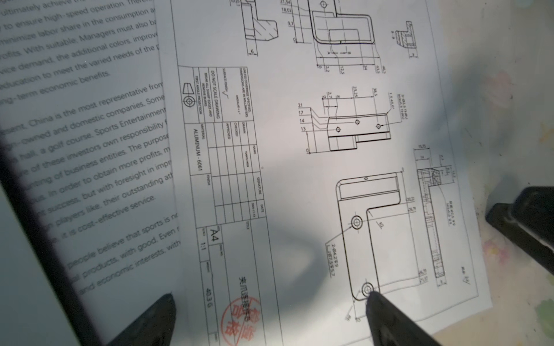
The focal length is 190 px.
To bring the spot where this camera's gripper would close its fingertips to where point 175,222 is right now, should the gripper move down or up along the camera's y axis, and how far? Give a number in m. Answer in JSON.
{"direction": "up", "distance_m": 0.034}

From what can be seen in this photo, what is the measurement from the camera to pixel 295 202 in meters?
0.116

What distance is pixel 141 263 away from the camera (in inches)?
3.73

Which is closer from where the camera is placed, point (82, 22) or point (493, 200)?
point (82, 22)

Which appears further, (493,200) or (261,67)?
(493,200)

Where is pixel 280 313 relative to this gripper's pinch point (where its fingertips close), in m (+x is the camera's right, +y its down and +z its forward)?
(0.007, 0.015, 0.016)

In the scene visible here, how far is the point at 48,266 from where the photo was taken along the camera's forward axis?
8.6 centimetres

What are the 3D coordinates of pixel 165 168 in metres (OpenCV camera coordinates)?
(-0.054, -0.010, 0.101)

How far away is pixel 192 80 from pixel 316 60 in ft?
0.262

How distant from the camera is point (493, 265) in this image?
6.02 inches

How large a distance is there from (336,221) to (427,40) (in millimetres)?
155

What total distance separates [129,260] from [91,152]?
0.052 m

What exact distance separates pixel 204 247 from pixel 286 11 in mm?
144

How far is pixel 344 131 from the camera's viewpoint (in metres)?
0.128

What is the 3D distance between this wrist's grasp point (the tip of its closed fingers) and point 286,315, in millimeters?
26

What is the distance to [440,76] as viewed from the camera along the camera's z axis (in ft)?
0.501

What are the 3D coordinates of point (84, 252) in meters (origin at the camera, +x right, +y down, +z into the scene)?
(-0.086, 0.028, 0.090)

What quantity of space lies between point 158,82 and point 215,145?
4.2cm

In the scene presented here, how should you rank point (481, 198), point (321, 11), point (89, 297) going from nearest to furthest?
point (89, 297)
point (321, 11)
point (481, 198)

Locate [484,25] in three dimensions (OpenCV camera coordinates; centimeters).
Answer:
(18.6, -13.2, 16.9)

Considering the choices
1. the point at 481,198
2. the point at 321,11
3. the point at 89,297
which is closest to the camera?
the point at 89,297

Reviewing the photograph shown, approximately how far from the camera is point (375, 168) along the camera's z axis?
0.434 feet

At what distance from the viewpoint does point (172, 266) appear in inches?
3.86

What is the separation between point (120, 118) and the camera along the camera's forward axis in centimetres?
9.7

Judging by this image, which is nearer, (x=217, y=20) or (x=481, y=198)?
(x=217, y=20)

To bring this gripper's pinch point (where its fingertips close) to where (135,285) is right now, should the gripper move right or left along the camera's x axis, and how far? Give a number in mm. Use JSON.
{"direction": "left", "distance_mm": 64}

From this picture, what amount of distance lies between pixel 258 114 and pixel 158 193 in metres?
0.068
